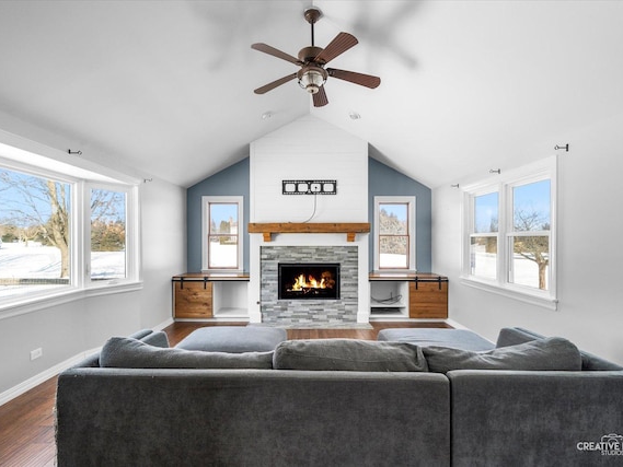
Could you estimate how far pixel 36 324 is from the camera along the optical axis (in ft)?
9.78

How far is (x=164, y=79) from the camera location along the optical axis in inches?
113

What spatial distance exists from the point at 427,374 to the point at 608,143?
7.46ft

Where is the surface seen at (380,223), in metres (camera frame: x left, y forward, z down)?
(-1.23, 5.89, -0.17)

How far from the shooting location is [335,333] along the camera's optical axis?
4.74m

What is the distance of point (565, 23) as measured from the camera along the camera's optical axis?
193 cm

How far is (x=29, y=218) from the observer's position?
10.2 feet

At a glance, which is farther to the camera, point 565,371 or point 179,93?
point 179,93

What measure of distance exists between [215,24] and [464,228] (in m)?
3.95

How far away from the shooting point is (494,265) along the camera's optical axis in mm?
4112

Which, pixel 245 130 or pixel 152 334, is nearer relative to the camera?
pixel 152 334

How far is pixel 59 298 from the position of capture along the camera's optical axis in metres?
3.25

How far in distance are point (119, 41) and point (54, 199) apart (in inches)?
78.6

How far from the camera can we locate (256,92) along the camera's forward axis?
2816 mm

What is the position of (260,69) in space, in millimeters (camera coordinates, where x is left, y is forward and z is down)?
(516, 3326, -1650)

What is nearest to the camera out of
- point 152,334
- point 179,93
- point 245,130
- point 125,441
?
point 125,441

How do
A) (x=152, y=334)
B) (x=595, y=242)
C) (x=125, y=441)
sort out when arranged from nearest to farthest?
(x=125, y=441) → (x=152, y=334) → (x=595, y=242)

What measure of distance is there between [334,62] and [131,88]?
78.3 inches

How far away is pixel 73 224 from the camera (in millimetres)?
3617

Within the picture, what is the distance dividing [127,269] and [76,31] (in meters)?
2.88

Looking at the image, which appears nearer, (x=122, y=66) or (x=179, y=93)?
(x=122, y=66)

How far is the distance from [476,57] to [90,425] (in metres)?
3.26

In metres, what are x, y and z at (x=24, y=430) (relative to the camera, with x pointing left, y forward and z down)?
(1.97, 2.27, 1.36)
